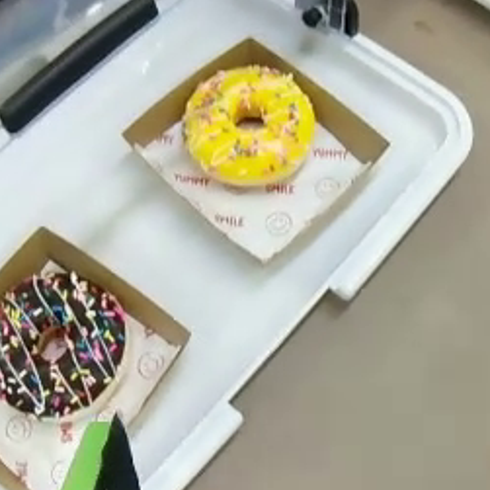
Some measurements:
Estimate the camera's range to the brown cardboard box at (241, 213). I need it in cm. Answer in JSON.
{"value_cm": 48.6}

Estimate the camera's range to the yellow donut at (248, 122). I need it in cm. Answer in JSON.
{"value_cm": 51.2}

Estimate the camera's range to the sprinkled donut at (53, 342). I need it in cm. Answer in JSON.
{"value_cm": 40.2}

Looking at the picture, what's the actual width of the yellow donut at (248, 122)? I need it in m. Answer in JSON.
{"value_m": 0.091}

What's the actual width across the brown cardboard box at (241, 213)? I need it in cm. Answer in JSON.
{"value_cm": 14.3}

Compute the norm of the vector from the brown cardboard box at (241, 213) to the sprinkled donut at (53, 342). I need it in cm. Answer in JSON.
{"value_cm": 15.6}

